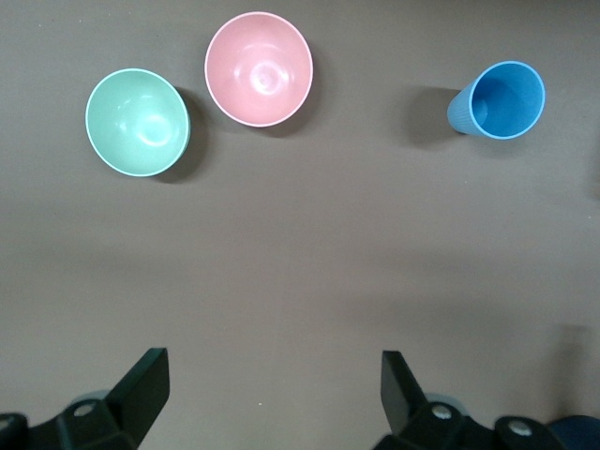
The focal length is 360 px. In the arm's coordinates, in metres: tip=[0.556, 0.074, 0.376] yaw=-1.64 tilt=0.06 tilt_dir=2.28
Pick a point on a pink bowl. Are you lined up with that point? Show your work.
Pink bowl: pixel (259, 61)
Going straight down, the gripper lands at: (303, 226)
Error right in the image: about -0.057 m
Error up in the image: about 0.229 m
Image right, in the arm's axes = (cos(yaw), sin(yaw)) = (cos(-1.64), sin(-1.64)) = (-0.069, -0.998)
Image up, in the arm's axes = (-sin(yaw), cos(yaw)) = (0.998, -0.069)
Move = error right * image right + error up * image up = -0.057 * (-0.069, -0.998) + 0.229 * (0.998, -0.069) = (0.232, 0.041) m
New position = tip + move = (0.556, 0.074) + (0.232, 0.041) = (0.788, 0.115) m
Length of the move = sqrt(0.232^2 + 0.041^2) = 0.236 m
Lined up (within 0.02 m)? 0.236 >= 0.02, so no
